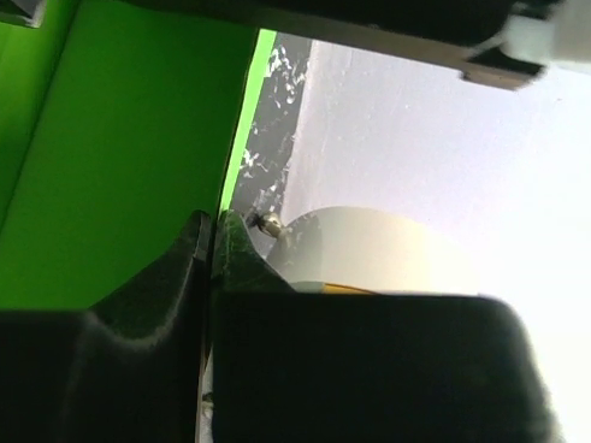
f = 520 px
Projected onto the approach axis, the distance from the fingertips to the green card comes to 3 centimetres.
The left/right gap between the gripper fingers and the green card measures 3 centimetres left.
